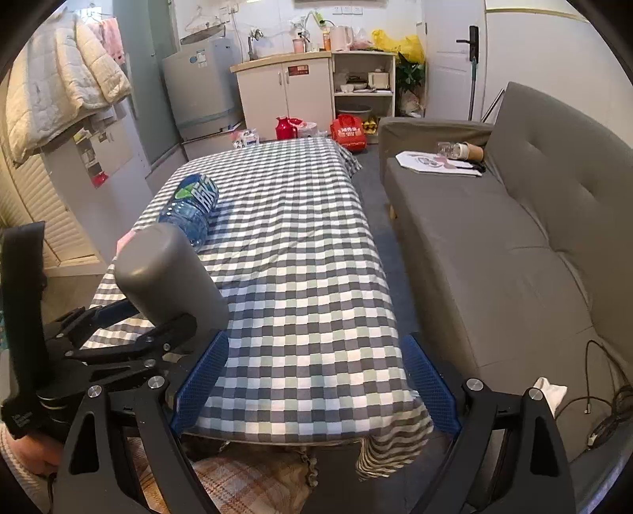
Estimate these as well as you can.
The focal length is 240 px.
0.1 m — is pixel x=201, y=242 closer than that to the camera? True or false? false
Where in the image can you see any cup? x=170, y=273
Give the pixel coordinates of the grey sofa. x=514, y=237
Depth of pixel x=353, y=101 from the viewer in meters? 1.671 m
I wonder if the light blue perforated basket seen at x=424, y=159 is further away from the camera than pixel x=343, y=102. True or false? not in frame
